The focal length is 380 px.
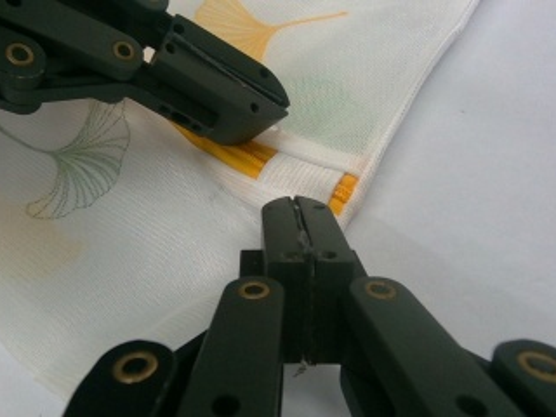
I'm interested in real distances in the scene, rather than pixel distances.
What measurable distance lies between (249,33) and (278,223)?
3.76 inches

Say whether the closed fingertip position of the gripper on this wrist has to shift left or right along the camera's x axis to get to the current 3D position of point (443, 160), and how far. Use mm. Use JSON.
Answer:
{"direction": "right", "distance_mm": 44}

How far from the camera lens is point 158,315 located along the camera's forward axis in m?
0.10

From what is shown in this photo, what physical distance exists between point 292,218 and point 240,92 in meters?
0.04

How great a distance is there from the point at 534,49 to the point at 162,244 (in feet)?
0.43

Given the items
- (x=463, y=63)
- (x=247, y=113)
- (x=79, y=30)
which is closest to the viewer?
(x=79, y=30)

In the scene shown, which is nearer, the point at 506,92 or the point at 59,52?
the point at 59,52

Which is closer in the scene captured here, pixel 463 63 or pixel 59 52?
pixel 59 52

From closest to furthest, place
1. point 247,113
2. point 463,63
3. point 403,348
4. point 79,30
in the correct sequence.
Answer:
point 403,348
point 79,30
point 247,113
point 463,63

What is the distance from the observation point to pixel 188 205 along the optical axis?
0.12 meters

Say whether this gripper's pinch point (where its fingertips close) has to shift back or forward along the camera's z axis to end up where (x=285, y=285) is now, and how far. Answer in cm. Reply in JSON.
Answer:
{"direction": "back", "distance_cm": 4.2}

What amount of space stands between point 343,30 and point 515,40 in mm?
56

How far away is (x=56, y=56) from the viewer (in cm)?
8.2

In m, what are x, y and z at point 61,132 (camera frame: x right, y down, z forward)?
(-0.081, -0.028, 0.137)

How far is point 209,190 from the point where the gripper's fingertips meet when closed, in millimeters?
29

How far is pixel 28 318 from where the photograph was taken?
109 millimetres

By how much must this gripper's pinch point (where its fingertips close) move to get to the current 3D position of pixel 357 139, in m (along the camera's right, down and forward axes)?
(0.020, -0.028, 0.004)

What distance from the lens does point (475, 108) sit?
0.383ft

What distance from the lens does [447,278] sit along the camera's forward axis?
0.10 metres

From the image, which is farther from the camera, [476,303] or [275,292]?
[476,303]

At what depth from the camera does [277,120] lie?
10.7 cm

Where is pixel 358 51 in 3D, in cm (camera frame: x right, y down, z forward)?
(2.8, -5.5, 13.3)

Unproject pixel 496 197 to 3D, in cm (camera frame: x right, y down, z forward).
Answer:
(5.9, -0.3, 10.4)

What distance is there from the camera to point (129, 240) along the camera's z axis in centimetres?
11.5

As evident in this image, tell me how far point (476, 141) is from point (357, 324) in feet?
0.26

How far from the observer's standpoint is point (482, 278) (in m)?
0.10

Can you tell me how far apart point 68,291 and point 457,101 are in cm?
13.2
